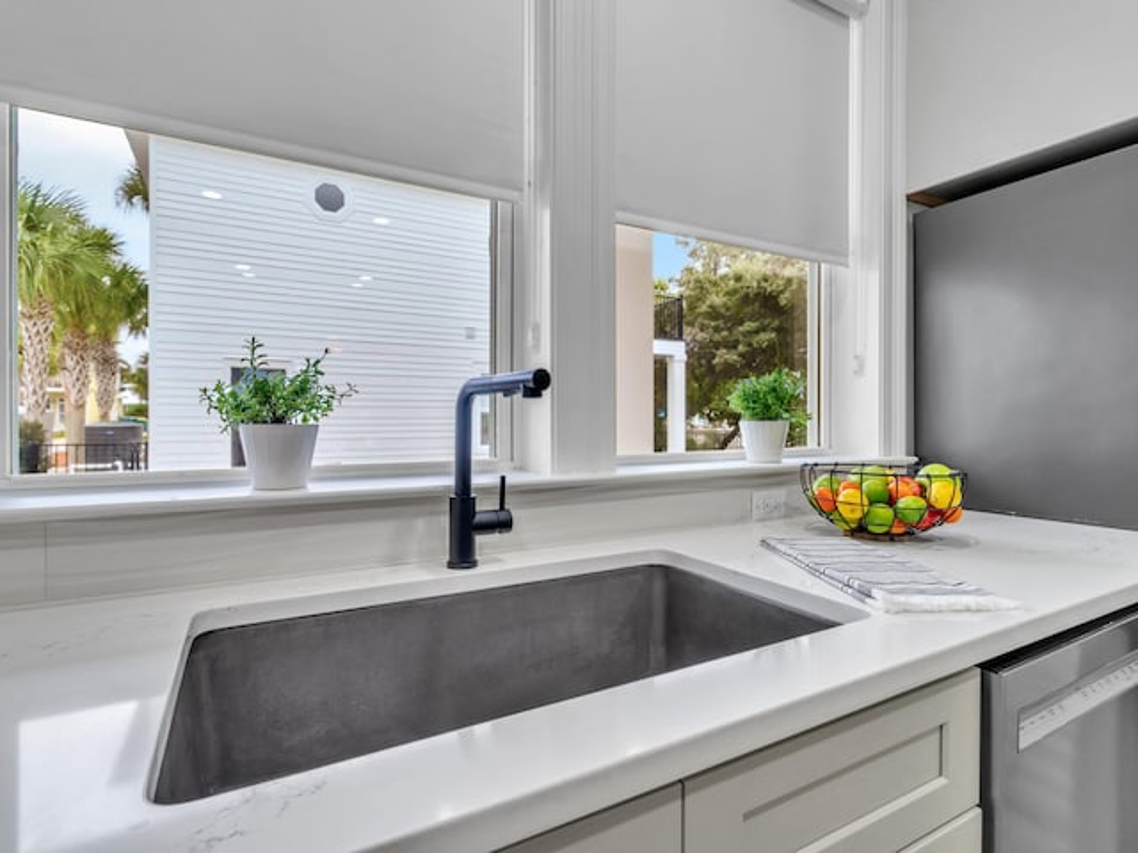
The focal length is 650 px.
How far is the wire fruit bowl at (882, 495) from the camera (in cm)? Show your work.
Edges: (803, 491), (964, 491)
Real size: about 33.5 cm
Apparent size = 964 - 803 = 161 px
Distance from the camera = focal length * real size / apparent size = 650 * 33.5 / 161 = 135.2 cm
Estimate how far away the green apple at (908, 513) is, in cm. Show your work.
Edges: (894, 510), (927, 510)
Real size: about 6.8 cm
Apparent size = 927 - 894 = 33 px
Distance from the camera = focal length * real size / apparent size = 650 * 6.8 / 33 = 133.9 cm
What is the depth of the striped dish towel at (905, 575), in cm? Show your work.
Edges: (761, 540), (1016, 606)
Real size: about 40.7 cm
Apparent size = sqrt((1016 - 761)^2 + (606 - 540)^2) = 263 px
Distance from the camera = focal length * real size / apparent size = 650 * 40.7 / 263 = 100.6 cm
